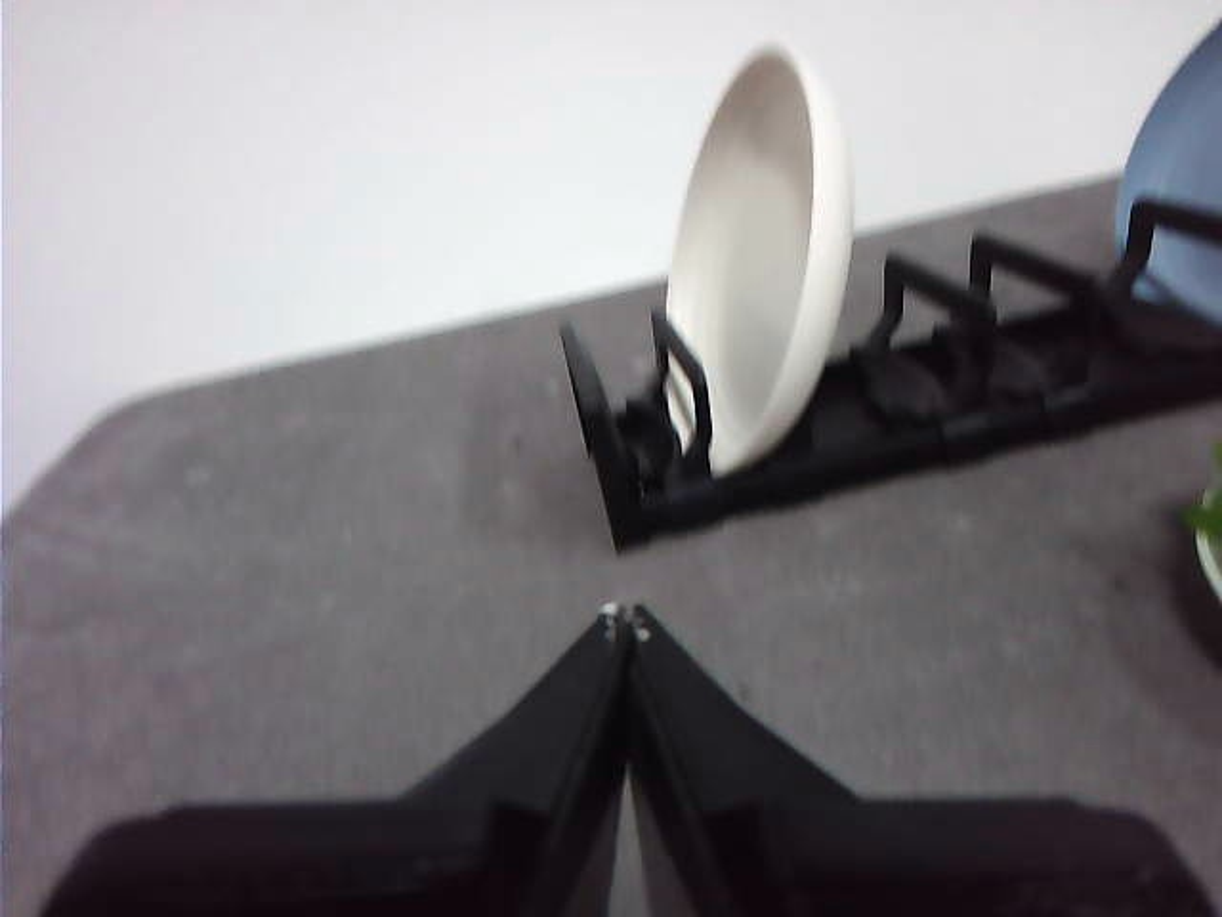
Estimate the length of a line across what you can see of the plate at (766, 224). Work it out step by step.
Actual span ≈ 17.4 cm
Opposite edges: (723, 472), (795, 62)
Apparent span = √((795 - 723)² + (472 - 62)²) = 416 px
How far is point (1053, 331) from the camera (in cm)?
51.5
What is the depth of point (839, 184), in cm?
33.2
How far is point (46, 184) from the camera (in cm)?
67.1
